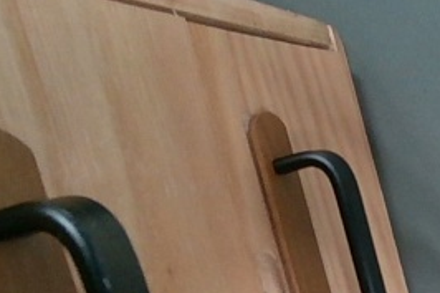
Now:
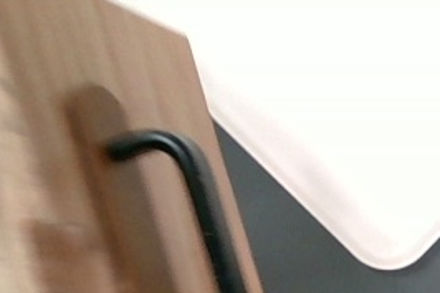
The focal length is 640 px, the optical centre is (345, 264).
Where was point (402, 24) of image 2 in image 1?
out of view
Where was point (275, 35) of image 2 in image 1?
out of view
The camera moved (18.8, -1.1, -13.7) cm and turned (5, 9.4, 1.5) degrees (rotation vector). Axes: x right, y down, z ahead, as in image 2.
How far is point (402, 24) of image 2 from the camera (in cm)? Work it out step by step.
Match in image 1: out of view, so can't triangulate
Depth by eye ≈ 44.9 cm
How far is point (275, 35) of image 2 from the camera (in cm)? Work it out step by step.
Match in image 1: out of view, so can't triangulate
Depth by eye ≈ 47.2 cm
